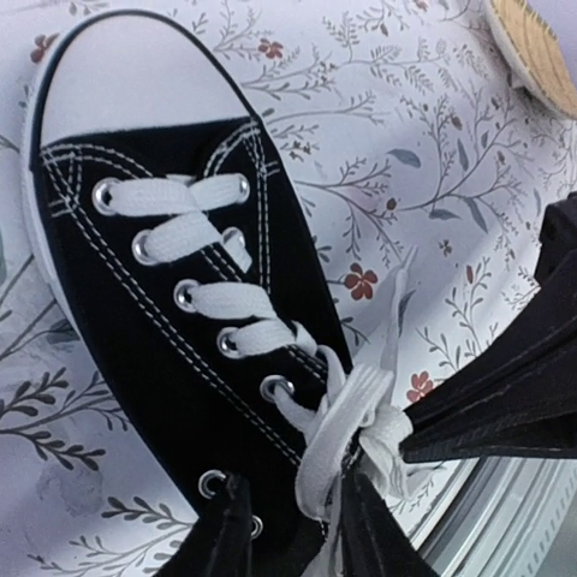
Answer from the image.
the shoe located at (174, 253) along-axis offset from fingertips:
3.0 centimetres.
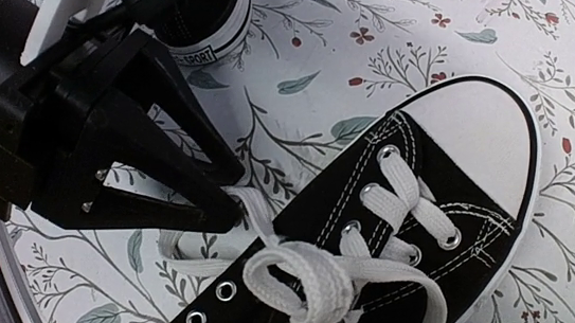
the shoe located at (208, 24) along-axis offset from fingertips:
14.8 centimetres.
